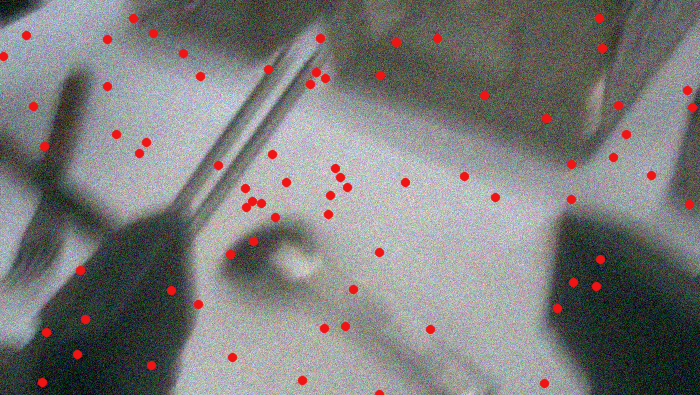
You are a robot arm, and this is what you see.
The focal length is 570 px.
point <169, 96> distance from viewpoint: 352 mm.
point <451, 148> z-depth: 277 mm.
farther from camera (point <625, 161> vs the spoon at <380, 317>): Point <625, 161>.
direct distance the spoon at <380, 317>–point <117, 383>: 156 mm.
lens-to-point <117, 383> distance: 66 mm.
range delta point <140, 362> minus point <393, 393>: -120 mm.
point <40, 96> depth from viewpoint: 380 mm.
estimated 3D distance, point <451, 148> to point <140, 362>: 221 mm.
